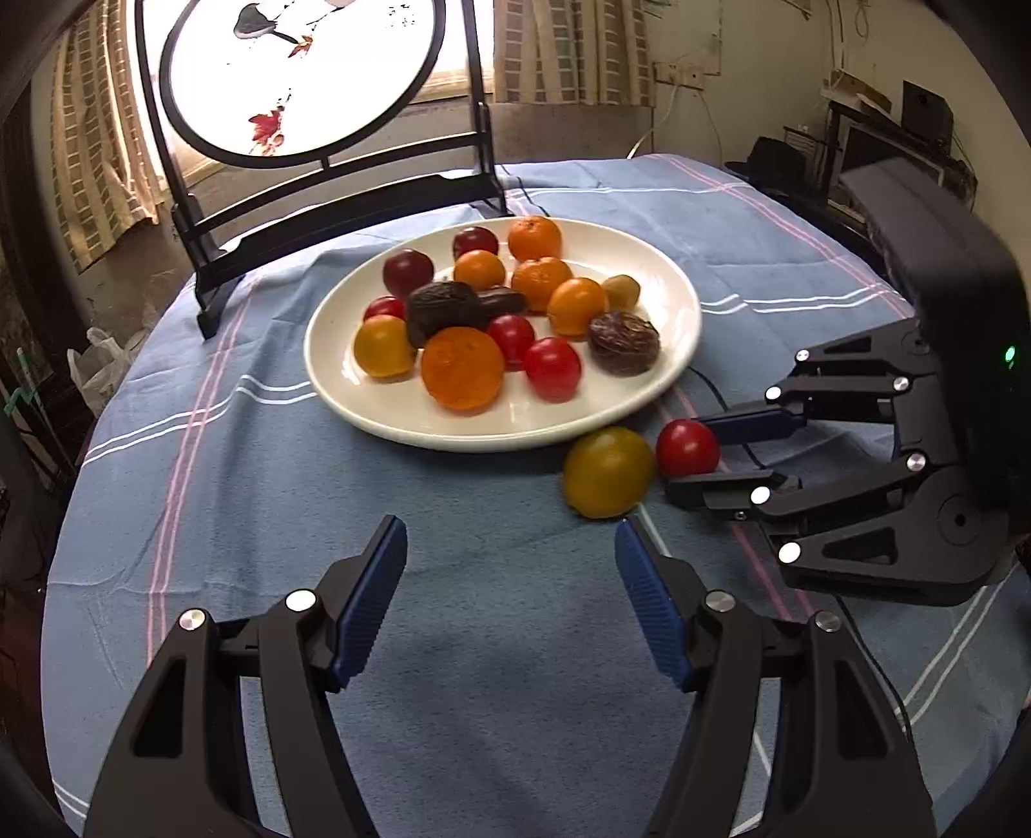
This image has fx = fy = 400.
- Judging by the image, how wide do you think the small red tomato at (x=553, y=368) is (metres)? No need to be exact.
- 0.03 metres
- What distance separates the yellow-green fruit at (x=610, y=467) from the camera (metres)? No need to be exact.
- 0.15 metres
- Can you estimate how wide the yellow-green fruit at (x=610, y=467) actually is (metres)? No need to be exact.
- 0.04 metres
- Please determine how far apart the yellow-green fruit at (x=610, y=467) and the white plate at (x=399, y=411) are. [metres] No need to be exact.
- 0.12 metres
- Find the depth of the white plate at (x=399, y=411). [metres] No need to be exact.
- 0.21 metres
